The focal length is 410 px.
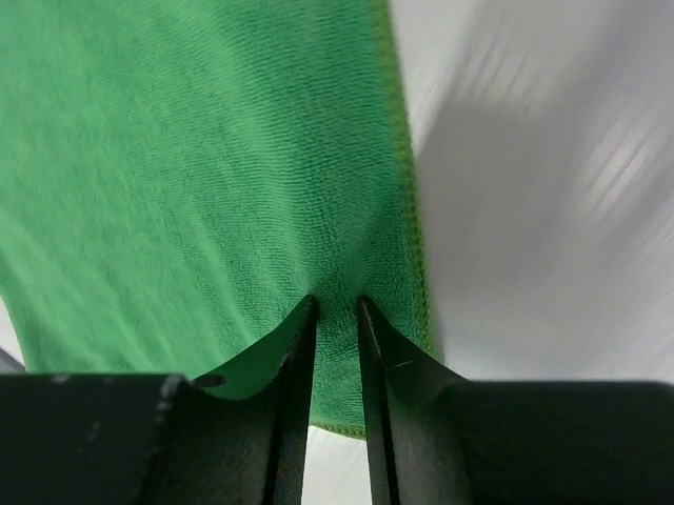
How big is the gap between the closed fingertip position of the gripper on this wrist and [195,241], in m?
0.069

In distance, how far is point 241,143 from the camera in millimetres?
142

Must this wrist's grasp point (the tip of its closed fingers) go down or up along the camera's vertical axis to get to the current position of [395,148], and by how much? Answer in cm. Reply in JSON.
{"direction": "up", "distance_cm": 4.8}

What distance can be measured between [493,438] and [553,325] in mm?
107

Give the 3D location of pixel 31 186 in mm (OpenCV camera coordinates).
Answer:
(-166, -36, 223)

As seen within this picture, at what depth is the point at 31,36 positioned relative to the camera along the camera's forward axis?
17.2 centimetres

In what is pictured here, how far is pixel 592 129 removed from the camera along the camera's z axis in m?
0.099

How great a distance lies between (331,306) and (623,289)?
9.0 centimetres

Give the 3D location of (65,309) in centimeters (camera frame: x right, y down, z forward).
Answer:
(-17.6, 3.6, 26.7)

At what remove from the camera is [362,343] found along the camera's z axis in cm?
13.7

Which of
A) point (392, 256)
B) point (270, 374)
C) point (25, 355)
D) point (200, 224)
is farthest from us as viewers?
point (25, 355)

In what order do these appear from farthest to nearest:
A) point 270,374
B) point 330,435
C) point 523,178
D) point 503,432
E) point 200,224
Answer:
1. point 330,435
2. point 200,224
3. point 523,178
4. point 270,374
5. point 503,432

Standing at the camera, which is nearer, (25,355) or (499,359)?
(499,359)

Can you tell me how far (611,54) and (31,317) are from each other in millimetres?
354

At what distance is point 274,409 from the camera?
0.066m

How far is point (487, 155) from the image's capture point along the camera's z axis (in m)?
0.112

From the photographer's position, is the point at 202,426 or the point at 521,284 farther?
the point at 521,284

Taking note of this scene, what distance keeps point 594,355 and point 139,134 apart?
0.595ft

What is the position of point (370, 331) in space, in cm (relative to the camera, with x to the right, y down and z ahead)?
(0.8, 2.1, 11.2)

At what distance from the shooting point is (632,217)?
10.4cm

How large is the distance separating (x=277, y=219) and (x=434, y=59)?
0.236 ft

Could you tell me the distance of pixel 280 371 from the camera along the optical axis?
82 mm

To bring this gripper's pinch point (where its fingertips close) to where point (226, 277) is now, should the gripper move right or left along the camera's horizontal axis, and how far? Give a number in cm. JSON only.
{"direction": "left", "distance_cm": 4.6}

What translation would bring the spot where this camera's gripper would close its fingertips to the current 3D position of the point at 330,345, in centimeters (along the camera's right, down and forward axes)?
(-0.2, 1.8, 0.9)

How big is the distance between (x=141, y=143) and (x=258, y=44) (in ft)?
0.243

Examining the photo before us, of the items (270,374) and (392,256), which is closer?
(270,374)

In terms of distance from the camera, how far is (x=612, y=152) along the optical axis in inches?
3.93
